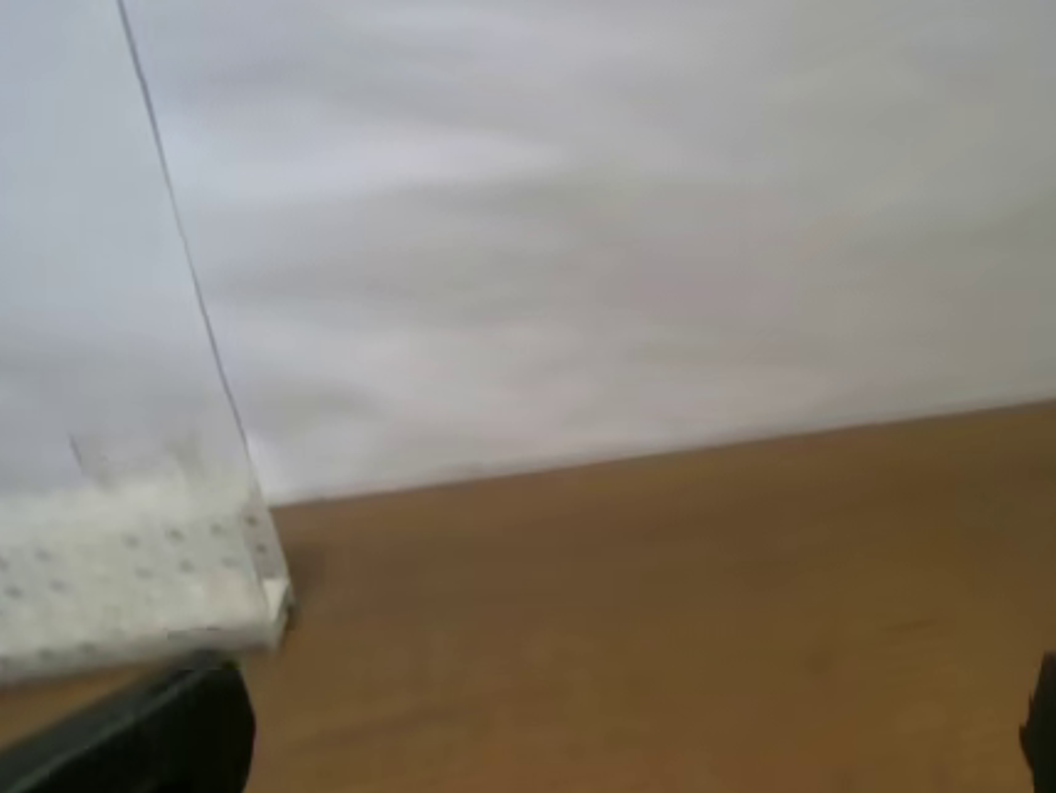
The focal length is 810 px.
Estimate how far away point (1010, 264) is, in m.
0.633
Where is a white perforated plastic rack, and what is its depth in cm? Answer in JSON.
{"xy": [57, 582], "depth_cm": 43.0}
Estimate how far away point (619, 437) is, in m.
0.649
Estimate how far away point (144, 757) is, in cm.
7.6
